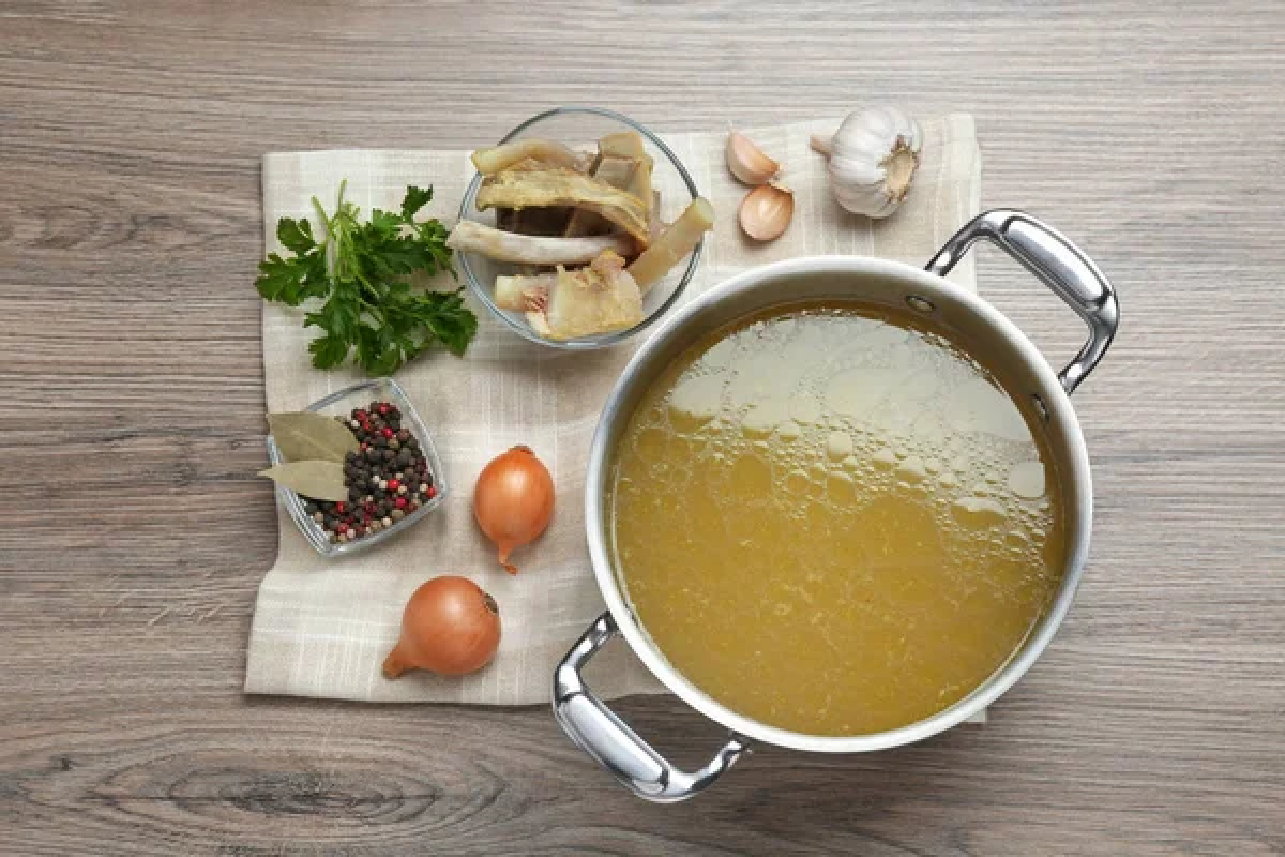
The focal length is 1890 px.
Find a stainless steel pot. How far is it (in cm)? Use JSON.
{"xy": [874, 292], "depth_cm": 94.2}
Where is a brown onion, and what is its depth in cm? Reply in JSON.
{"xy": [512, 502], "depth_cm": 100.7}
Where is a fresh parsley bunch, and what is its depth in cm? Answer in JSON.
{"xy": [369, 283], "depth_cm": 102.8}
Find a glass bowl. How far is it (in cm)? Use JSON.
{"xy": [585, 138], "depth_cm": 105.5}
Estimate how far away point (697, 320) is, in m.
0.94
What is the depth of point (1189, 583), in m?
1.04
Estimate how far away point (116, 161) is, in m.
1.07
